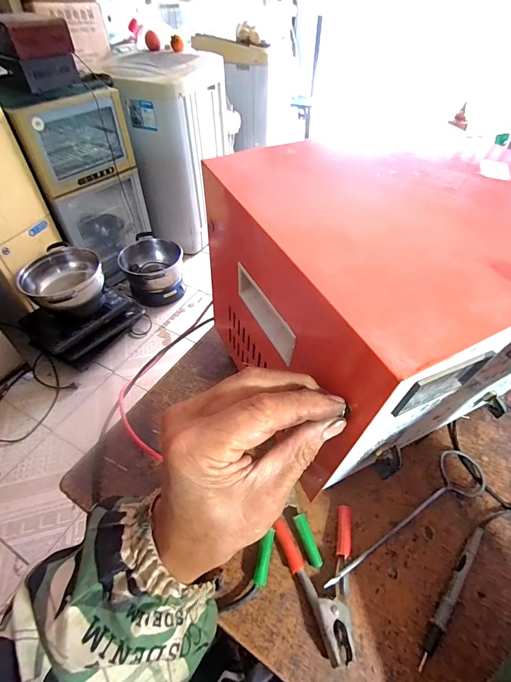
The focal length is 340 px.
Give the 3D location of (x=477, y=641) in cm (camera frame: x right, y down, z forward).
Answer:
(17.0, 23.0, 25.7)

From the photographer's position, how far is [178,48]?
1503 mm

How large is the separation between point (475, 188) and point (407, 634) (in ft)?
1.13

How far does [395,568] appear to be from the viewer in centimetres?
28.6

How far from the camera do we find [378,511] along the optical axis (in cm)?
31.4

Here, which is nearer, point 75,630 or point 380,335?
point 380,335

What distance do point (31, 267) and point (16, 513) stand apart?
32.15 inches

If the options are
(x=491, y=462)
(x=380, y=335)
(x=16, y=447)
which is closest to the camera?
(x=380, y=335)

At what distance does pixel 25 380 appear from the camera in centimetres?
128.3

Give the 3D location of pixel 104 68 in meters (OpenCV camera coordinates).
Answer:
(-0.598, -1.077, 1.328)

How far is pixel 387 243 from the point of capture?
209 mm

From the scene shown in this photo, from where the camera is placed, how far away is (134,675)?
198 millimetres

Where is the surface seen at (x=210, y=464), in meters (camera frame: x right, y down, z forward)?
(-0.022, 0.060, 0.164)

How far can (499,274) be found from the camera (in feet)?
0.62

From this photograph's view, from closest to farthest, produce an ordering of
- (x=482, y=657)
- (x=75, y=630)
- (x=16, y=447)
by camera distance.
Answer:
1. (x=75, y=630)
2. (x=482, y=657)
3. (x=16, y=447)

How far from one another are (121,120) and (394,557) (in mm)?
1629

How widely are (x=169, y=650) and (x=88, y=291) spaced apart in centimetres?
120.1

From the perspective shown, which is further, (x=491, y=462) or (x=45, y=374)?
(x=45, y=374)

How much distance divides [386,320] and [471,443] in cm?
28.2

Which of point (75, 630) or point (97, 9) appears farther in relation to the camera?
point (97, 9)

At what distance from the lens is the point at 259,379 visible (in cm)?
19.1

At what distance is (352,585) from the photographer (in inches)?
10.83

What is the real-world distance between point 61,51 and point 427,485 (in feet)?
4.92
